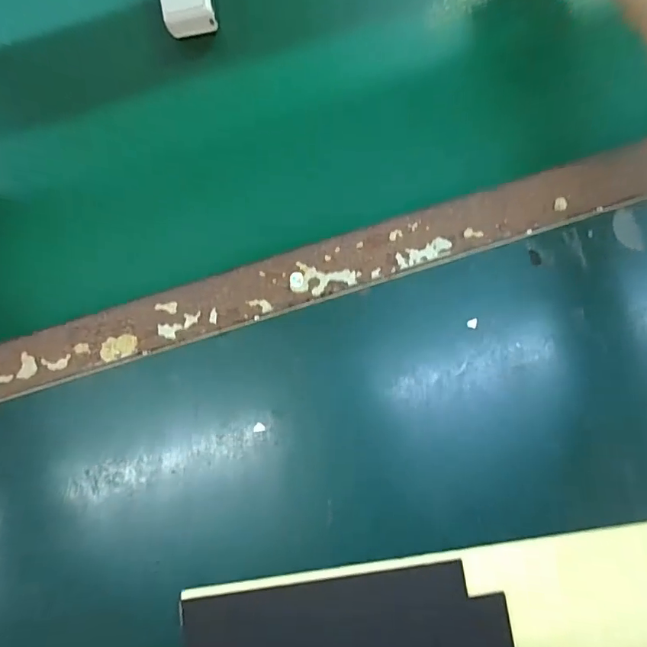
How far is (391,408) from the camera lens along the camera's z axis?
63.4 centimetres

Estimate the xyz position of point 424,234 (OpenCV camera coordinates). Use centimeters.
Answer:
(7.5, -6.5, 34.9)

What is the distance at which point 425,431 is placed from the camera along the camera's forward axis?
0.618 metres

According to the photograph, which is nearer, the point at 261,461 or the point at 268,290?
the point at 268,290

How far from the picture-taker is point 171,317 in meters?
0.353

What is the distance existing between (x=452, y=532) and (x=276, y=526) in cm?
23.0

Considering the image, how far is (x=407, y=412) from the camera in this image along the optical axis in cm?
62.6

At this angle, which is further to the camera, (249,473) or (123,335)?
(249,473)

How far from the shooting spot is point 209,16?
0.366 metres

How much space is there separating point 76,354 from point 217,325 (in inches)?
4.34

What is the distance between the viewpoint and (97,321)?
358 mm

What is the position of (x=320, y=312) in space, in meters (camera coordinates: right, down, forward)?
(-0.004, -0.014, 0.631)

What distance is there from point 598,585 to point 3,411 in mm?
567

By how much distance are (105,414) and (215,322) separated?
31.7 cm

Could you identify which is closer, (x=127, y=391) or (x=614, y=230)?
(x=614, y=230)

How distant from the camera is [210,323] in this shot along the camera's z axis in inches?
13.84

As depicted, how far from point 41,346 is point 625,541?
0.456 meters

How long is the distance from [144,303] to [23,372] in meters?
0.107

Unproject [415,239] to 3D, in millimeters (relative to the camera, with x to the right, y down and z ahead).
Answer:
(68, -62, 349)

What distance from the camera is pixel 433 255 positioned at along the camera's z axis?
1.137 feet

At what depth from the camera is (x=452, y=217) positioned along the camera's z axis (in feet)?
1.147
